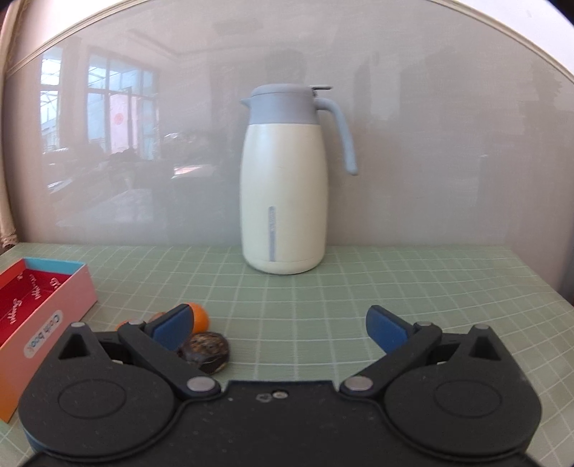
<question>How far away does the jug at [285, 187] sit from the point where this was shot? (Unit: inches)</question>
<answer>13.5</answer>
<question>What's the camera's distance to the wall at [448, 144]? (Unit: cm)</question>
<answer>42.0</answer>
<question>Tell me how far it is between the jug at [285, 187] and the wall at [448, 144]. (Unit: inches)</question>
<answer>13.9</answer>
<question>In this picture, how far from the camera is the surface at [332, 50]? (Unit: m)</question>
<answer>0.372</answer>
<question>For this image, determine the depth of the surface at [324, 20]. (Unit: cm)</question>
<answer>34.8</answer>
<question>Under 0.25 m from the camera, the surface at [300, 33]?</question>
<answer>No.</answer>
